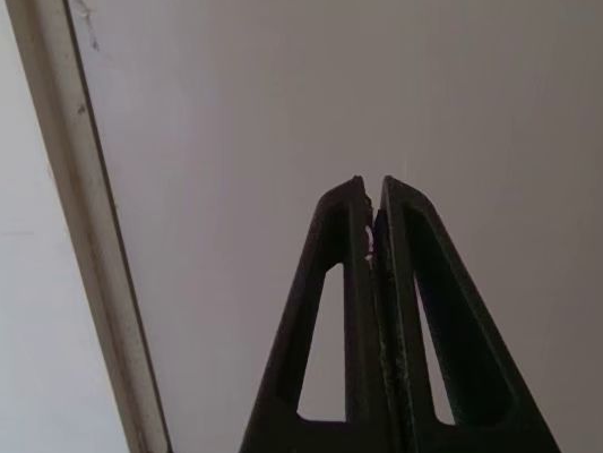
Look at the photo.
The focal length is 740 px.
Operator: camera to the surface at (310,136) distance pls
Robot: 0.619 m
Operator: Please estimate how far the surface at (250,215) lies from the surface at (23,129).
Robot: 0.206 m
Operator: Tell me how far into the scene the surface at (250,215) sits, measured from the camera.
Robot: 0.666 m
Operator: How far apart are the surface at (513,137) and the surface at (135,427) in real space, point to point?
Robot: 0.514 m
Operator: I'd like to know which is nearer the camera: the surface at (579,362) or the surface at (23,129).
Robot: the surface at (23,129)
Operator: How far is it from the surface at (310,136) over to the surface at (546,352)?
Robot: 0.340 m
